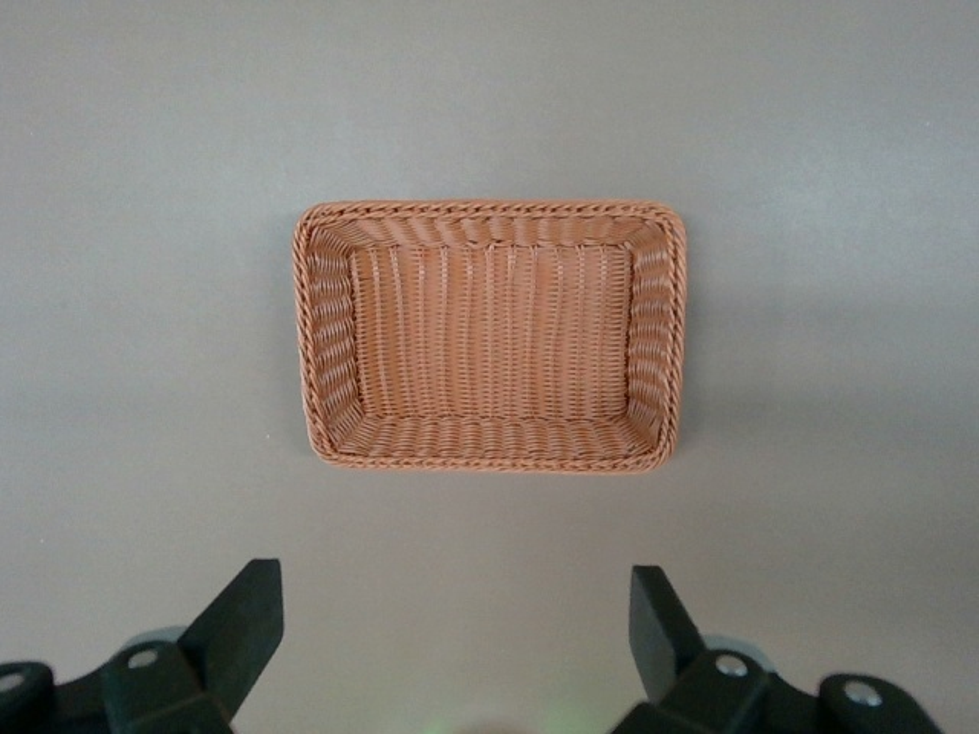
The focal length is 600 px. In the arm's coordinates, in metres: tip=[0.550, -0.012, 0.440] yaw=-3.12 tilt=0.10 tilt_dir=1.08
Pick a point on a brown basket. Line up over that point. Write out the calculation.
Brown basket: pixel (481, 335)
Where the gripper would land: (504, 359)
Offset right in the picture ≈ -0.022 m
Offset up in the picture ≈ 0.024 m
Picture right, in the arm's axes = (cos(yaw), sin(yaw)) = (cos(-3.12), sin(-3.12)) = (-1.000, -0.022)
Picture up, in the arm's axes = (-sin(yaw), cos(yaw)) = (0.022, -1.000)
Move = offset right × picture right + offset up × picture up = -0.022 × (-1.000, -0.022) + 0.024 × (0.022, -1.000) = (0.023, -0.024) m
Goal = tip + move = (0.550, -0.012) + (0.023, -0.024) = (0.573, -0.036) m
Distance to move = √(0.023² + (-0.024)²) = 0.033 m
Lined up before moving (within 0.02 m)? 0.033 ≥ 0.02, so no
